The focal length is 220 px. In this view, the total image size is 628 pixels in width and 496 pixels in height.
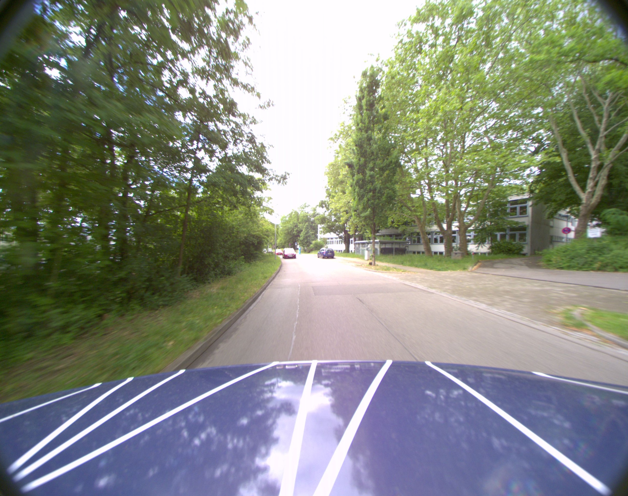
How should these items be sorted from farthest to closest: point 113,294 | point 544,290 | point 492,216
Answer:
point 492,216
point 544,290
point 113,294

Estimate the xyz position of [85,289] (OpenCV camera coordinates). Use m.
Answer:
(-4.41, 0.74, 4.23)

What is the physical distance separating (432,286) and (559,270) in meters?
10.5

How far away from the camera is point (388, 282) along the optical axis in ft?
33.4

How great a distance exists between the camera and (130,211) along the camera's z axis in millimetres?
7403

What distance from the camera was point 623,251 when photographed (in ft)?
39.5

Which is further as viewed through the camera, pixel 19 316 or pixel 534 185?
pixel 534 185

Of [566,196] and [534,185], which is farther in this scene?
[534,185]

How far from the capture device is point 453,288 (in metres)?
8.31

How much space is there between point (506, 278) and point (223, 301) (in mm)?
12197

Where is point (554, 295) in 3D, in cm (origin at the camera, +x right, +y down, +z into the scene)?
(735, 139, 676)

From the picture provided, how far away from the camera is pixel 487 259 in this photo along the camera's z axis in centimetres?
2142

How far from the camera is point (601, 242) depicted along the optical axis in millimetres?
12042

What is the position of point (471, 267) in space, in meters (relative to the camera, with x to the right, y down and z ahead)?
(10.13, 1.09, 14.28)

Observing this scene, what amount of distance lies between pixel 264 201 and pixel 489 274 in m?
30.7

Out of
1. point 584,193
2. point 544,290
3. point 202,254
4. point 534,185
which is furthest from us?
point 534,185

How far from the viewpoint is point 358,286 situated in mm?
9090

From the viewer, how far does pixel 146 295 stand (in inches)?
241

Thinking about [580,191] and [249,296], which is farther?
[580,191]

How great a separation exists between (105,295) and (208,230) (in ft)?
18.4

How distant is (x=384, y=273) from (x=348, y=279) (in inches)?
110

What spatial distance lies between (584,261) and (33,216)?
2131 cm

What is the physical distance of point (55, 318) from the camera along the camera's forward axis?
364 cm
